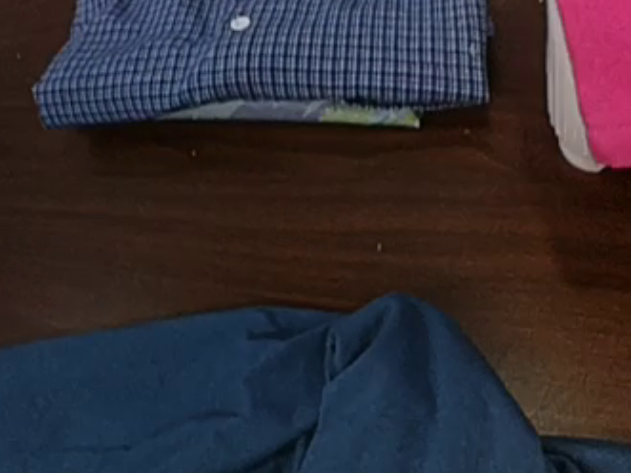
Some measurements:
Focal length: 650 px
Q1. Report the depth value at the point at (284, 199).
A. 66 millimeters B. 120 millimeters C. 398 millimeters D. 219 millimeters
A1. C.

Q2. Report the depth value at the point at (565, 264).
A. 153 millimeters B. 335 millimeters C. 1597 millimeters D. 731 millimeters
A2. B.

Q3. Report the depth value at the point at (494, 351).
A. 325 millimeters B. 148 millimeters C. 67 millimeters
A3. A.

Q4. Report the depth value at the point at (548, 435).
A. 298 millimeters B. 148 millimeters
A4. A.

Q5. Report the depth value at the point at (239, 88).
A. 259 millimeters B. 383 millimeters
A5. B.

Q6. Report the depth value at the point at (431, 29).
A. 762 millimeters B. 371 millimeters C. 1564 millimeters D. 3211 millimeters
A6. B.

